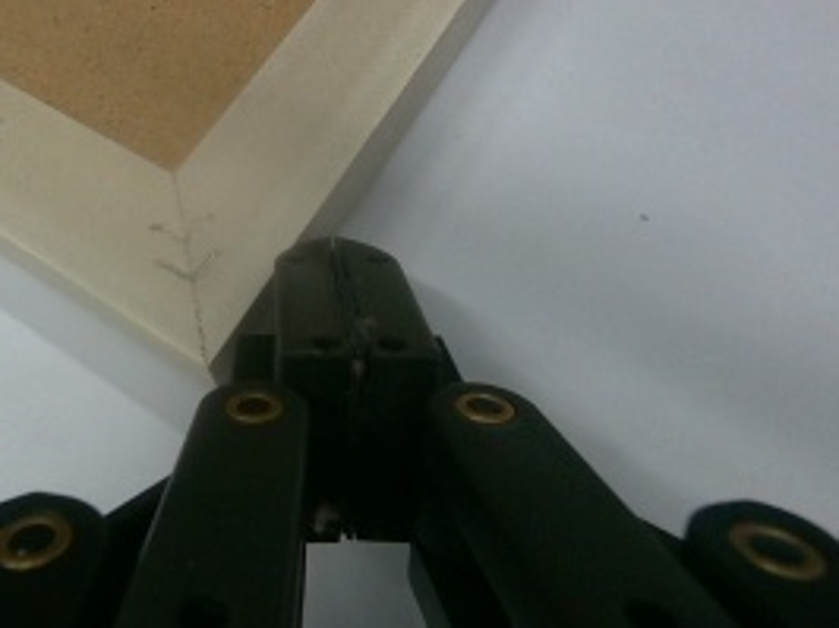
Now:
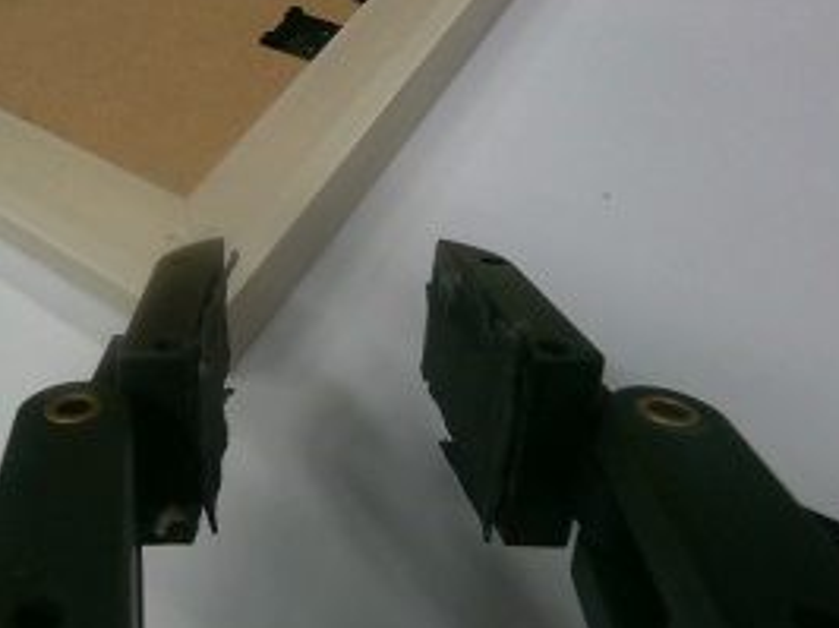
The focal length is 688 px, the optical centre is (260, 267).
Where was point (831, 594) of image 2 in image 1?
on the gripper
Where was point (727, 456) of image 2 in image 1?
on the gripper
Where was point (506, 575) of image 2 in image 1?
out of view
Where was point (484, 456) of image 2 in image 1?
on the gripper
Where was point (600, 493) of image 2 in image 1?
on the gripper
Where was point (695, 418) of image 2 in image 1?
on the gripper
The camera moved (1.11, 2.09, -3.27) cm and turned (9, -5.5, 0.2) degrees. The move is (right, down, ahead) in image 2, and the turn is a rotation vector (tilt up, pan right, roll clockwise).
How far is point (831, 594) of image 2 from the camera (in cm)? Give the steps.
In image 1: it moves with the camera, so can't triangulate
Depth by eye ≈ 4.7 cm
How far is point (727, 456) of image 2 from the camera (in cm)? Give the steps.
In image 1: it moves with the camera, so can't triangulate
Depth by eye ≈ 6.1 cm
